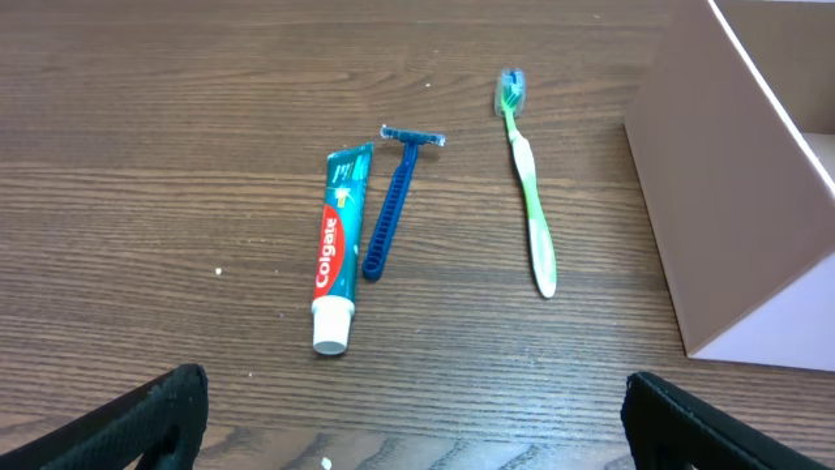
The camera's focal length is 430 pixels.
(1) Check this for me: is the toothpaste tube at (349, 162) narrower than 5 cm?
Solution: Yes
(2) Could you check if the green toothbrush at (512, 90) is to the left or right of the toothpaste tube at (349, 162) in this image?
Solution: right
(3) Which way does the toothpaste tube at (349, 162) have to go in the picture to reach the green toothbrush at (512, 90)? Up or down?
Solution: up
